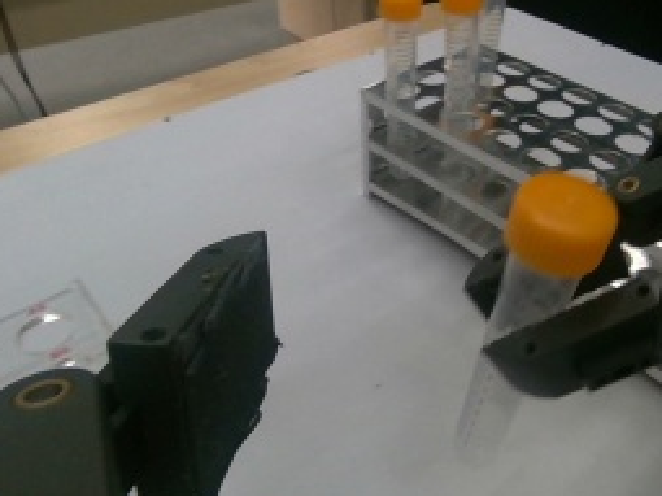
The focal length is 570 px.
A grasp on the cap at (x=562, y=219) requires a jaw opening of about 2.0 cm.
